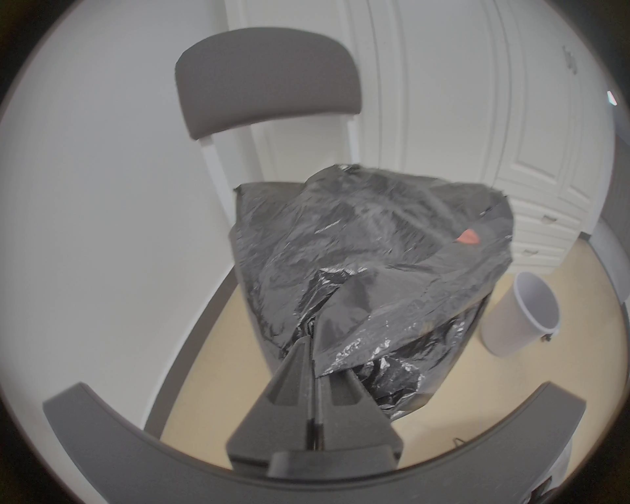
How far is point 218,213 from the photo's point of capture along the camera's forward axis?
25.49 inches

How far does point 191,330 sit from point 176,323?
75 mm

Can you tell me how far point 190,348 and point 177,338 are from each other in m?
0.076

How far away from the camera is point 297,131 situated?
1.471 feet

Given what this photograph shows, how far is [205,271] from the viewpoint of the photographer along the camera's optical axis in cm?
59.8

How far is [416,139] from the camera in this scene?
378 millimetres

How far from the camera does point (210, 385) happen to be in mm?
438

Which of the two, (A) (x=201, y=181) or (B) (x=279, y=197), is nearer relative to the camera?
(B) (x=279, y=197)

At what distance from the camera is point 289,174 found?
55.8 centimetres

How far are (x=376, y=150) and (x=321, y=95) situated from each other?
232 millimetres

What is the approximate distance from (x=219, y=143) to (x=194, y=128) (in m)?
0.360

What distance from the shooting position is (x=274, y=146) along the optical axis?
0.496m

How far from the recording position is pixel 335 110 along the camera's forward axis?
313mm

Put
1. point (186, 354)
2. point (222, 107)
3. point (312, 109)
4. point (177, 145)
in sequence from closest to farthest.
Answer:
point (222, 107)
point (312, 109)
point (177, 145)
point (186, 354)

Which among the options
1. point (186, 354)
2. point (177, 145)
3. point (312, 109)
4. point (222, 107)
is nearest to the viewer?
point (222, 107)

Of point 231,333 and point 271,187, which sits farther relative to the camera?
point 231,333

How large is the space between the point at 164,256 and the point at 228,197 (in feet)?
1.135

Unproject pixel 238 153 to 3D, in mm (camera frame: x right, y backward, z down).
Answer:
(-299, -572, -388)

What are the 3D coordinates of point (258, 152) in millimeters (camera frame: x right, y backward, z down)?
(-194, -518, -344)

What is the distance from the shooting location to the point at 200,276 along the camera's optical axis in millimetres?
576

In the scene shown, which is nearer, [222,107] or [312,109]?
[222,107]

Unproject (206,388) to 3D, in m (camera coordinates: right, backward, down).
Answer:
(-0.377, -0.429, 0.475)

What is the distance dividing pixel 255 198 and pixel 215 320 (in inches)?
23.88
